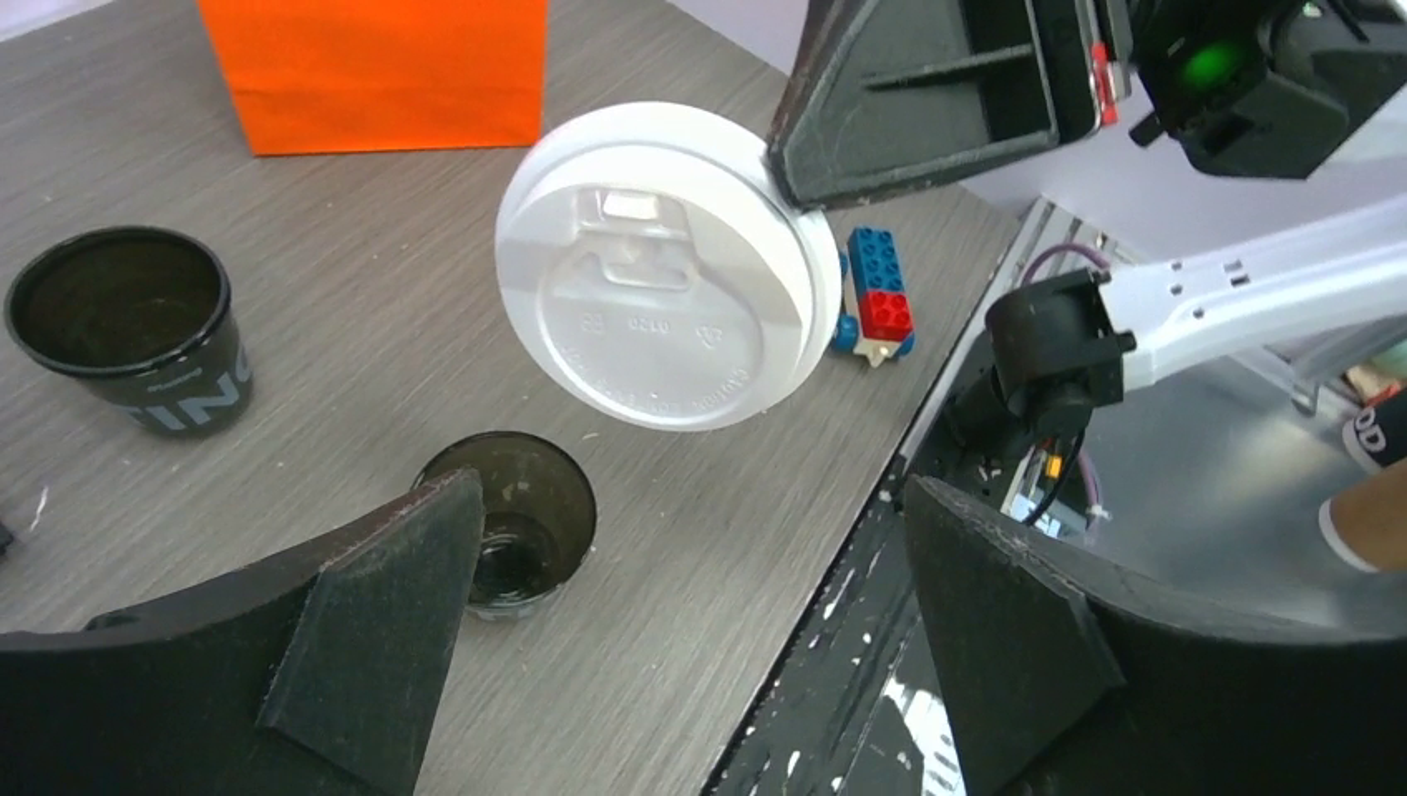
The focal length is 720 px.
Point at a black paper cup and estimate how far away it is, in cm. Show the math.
Location: (120, 319)
Edge pixels: (99, 396), (193, 239)
Size in the image = √((193 − 99)² + (396 − 239)²) = 183 px
Actual size ≈ 9.0 cm
Distance from the camera = focal length × actual size ÷ size in the image = 720 × 9.0 ÷ 183 = 35.4 cm
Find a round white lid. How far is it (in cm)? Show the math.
Location: (671, 274)
Edge pixels: (552, 134), (773, 403)
Size in the image = √((773 − 552)² + (403 − 134)²) = 348 px
Actual size ≈ 8.5 cm
Distance from the camera = focal length × actual size ÷ size in the image = 720 × 8.5 ÷ 348 = 17.6 cm
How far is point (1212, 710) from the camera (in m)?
0.060
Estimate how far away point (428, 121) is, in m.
0.541
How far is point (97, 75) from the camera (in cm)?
52.4
